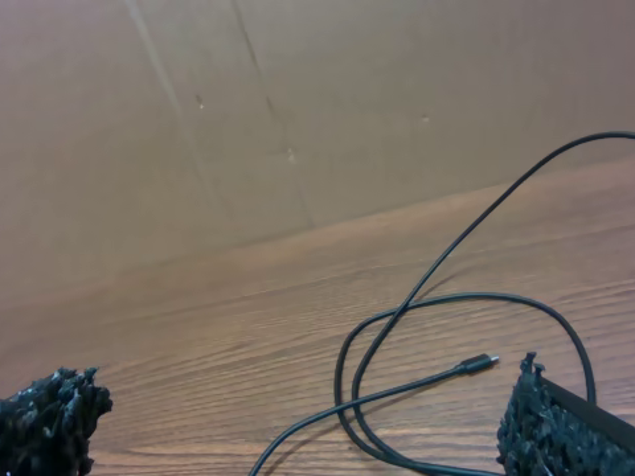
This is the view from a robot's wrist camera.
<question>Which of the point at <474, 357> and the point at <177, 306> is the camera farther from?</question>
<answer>point at <177, 306></answer>
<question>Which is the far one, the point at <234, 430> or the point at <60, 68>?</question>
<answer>point at <60, 68></answer>
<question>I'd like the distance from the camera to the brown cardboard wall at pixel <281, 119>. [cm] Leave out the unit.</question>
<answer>60.1</answer>
